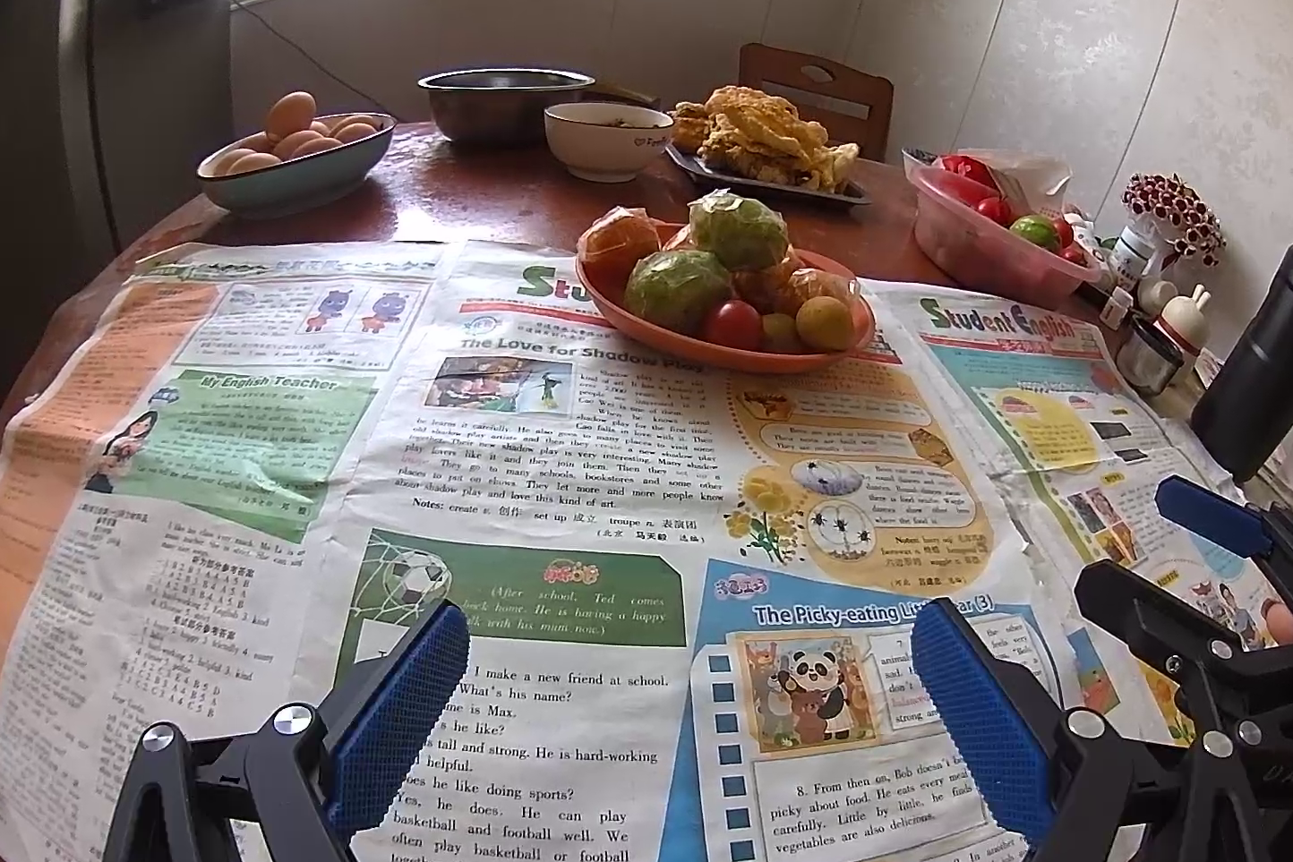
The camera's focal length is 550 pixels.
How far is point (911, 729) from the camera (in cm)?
15.1
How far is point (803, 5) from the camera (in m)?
1.057
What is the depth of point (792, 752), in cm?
14.2
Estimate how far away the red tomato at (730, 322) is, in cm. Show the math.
Physical span ~ 2.5 cm
Edges: (706, 318), (762, 328)
Span in pixels = sqrt((762 - 706)**2 + (328 - 318)**2) = 57 px
Depth = focal length * physical span / span in pixels = 550 * 2.5 / 57 = 24.1 cm
